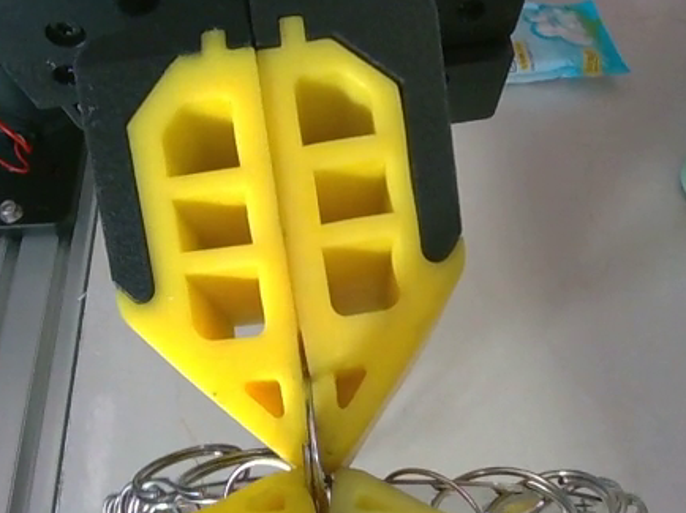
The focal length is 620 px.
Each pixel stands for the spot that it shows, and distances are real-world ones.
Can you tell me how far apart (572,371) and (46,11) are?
295 millimetres

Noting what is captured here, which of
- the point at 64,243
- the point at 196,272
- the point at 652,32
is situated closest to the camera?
the point at 196,272

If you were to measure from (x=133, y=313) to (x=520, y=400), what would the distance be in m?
0.261

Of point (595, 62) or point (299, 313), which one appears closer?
point (299, 313)

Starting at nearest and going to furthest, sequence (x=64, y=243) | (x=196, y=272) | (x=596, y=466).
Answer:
(x=196, y=272)
(x=596, y=466)
(x=64, y=243)

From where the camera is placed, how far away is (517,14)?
4.98 inches

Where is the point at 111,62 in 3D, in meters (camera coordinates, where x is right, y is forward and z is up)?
(-0.034, 0.090, 0.028)

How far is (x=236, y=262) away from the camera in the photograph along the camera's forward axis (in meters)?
0.089

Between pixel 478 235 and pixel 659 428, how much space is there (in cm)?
13.9

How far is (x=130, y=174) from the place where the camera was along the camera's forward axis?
0.090 metres

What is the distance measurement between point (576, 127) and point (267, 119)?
384 mm

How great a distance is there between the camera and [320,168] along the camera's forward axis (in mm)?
89

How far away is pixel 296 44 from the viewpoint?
0.295 ft

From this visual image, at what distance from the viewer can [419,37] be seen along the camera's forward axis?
3.58 inches

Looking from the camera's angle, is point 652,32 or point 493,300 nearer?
point 493,300

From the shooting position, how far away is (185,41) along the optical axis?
92 millimetres

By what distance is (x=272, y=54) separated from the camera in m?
0.090

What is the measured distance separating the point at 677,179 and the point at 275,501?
1.317 ft

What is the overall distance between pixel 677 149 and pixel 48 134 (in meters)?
0.407

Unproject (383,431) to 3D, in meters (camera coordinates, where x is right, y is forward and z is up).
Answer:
(0.019, 0.301, -0.086)

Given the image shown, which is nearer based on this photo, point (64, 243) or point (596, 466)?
point (596, 466)

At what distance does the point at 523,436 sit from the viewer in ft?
0.990

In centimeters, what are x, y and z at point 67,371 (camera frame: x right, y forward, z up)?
(-14.3, 31.2, -6.0)
